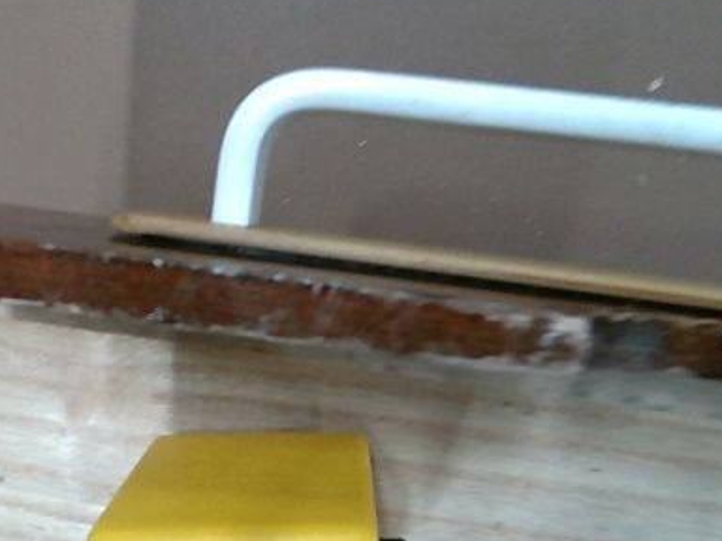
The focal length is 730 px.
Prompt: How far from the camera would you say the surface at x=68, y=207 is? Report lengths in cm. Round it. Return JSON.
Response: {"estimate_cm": 27}

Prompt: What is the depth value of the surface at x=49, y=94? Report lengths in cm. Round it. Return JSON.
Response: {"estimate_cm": 27}

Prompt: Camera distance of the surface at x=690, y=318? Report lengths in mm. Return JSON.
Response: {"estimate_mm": 103}

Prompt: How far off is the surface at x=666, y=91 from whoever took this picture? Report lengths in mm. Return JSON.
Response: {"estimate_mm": 265}

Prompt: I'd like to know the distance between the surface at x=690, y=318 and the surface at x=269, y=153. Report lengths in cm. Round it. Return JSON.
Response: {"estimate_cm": 19}

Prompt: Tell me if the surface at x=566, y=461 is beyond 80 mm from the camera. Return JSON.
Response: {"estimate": true}

